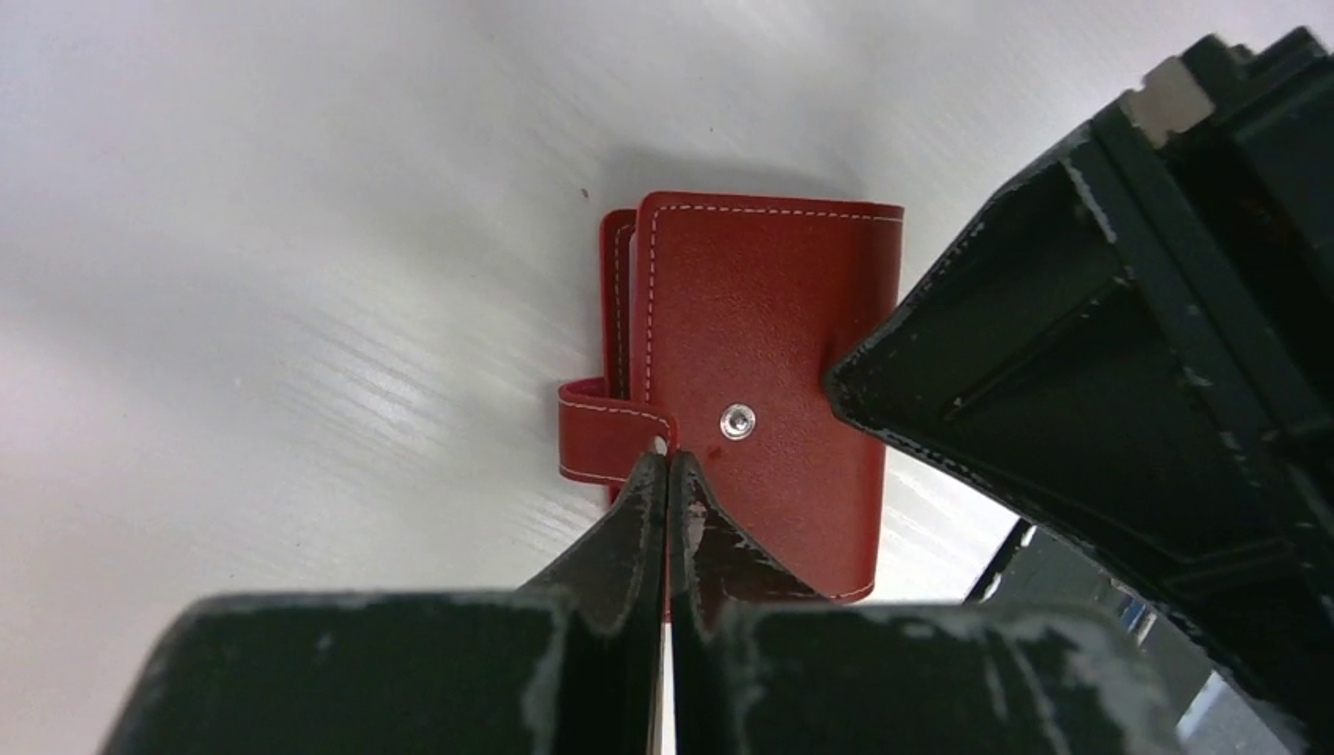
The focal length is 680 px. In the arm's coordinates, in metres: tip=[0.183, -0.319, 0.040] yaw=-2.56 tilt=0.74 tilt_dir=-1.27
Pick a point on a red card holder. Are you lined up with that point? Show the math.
Red card holder: at (748, 279)
Where the gripper would land if it went straight down: (639, 428)
Offset right in the image ≈ 0.021 m
Offset up in the image ≈ 0.039 m
Image right, in the arm's axes = (cos(yaw), sin(yaw)) = (cos(-2.56), sin(-2.56)) = (-0.836, -0.549)
Image up, in the arm's axes = (-sin(yaw), cos(yaw)) = (0.549, -0.836)
Move = offset right * image right + offset up * image up = 0.021 * (-0.836, -0.549) + 0.039 * (0.549, -0.836) = (0.004, -0.044) m
New position = tip + move = (0.183, -0.319) + (0.004, -0.044) = (0.187, -0.363) m
Distance to move = sqrt(0.004^2 + (-0.044)^2) = 0.044 m
Lined up (within 0.02 m)? 0.044 >= 0.02, so no
